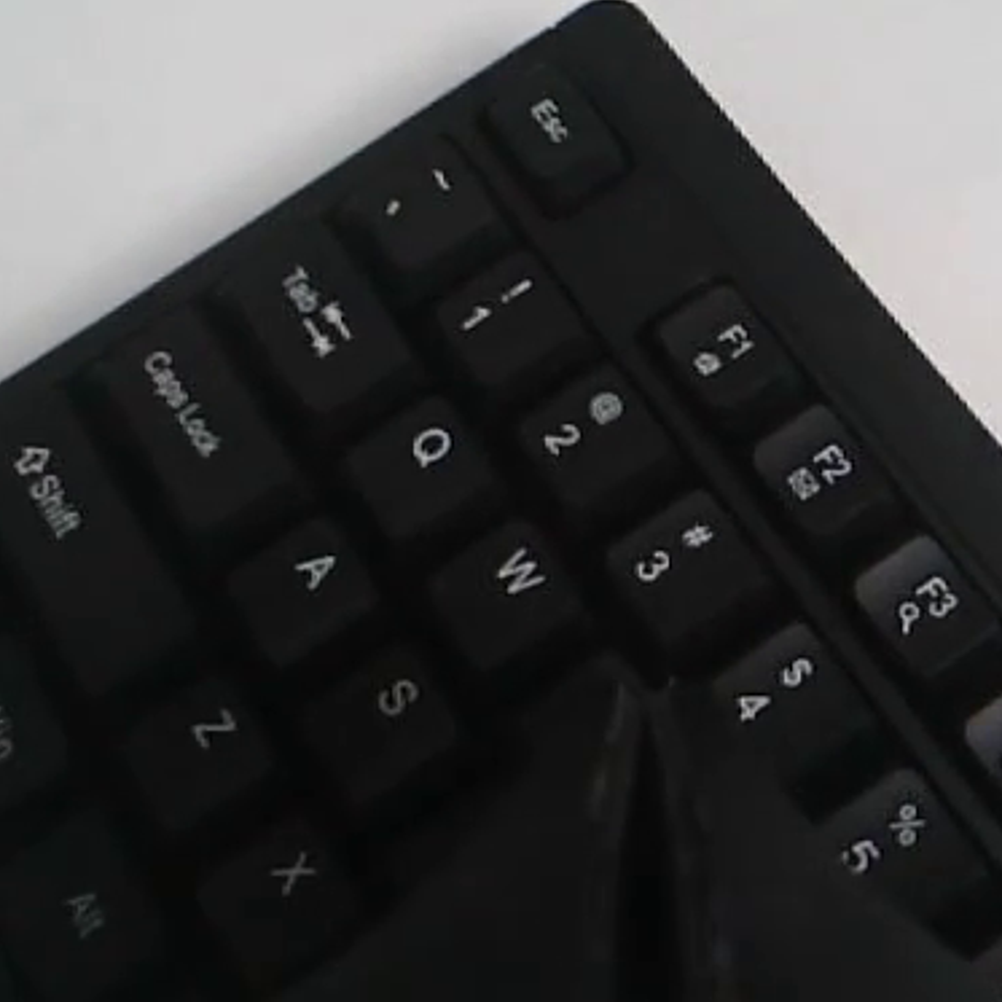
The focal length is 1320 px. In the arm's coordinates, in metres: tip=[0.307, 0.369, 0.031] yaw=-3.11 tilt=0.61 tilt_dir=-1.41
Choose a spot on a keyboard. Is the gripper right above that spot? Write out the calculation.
Keyboard: pixel (162, 664)
Where the gripper would land: (653, 845)
Offset right in the picture: about -0.056 m
Offset up in the picture: about 0.020 m
Picture right, in the arm's axes = (cos(yaw), sin(yaw)) = (cos(-3.11), sin(-3.11)) = (-1.000, -0.032)
Picture up, in the arm's axes = (-sin(yaw), cos(yaw)) = (0.032, -1.000)
Move = offset right * picture right + offset up * picture up = -0.056 * (-1.000, -0.032) + 0.020 * (0.032, -1.000) = (0.057, -0.018) m
New position = tip + move = (0.307, 0.369) + (0.057, -0.018) = (0.364, 0.351) m
Distance to move = sqrt(0.057^2 + (-0.018)^2) = 0.060 m
Lined up (within 0.02 m)? 0.060 >= 0.02, so no
